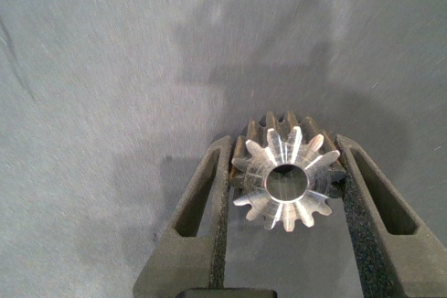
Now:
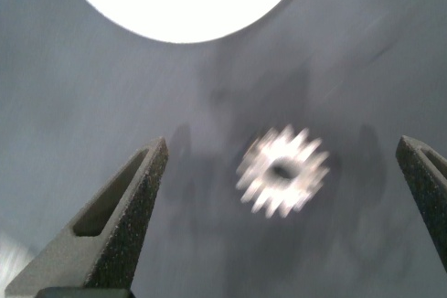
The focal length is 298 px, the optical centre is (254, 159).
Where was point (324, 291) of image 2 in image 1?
[244, 268]
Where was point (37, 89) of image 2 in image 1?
out of view
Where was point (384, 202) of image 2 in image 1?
hidden
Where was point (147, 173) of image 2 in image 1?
on the gripper
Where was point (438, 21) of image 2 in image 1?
out of view
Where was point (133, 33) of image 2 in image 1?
out of view
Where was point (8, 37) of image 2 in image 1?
out of view
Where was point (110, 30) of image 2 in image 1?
out of view
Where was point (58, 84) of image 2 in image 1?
out of view
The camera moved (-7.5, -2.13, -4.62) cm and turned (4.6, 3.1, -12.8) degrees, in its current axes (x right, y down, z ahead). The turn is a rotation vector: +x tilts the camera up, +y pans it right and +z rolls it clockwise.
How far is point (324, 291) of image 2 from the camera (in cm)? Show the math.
Same point in image 1: (244, 268)
Lens distortion: small
With the camera's turn undone = (244, 268) rotated by (-4.6, -3.1, 12.8) degrees = (200, 289)
Parallax in x = 200 - 324 = -124 px
Pixels from centre = 200 - 254 = -54 px
Depth = (focal length * move right - pixels from centre * move ahead) / parallax = (298 * (-7.5) - (-54) * (-4.62)) / (-124) = (-2235 - 249.48) / (-124) = -2484.48 / (-124) = 20.0 cm
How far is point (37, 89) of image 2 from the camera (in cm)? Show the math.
Same point in image 1: out of view, so can't triangulate
Estimated depth ~ 16.6 cm
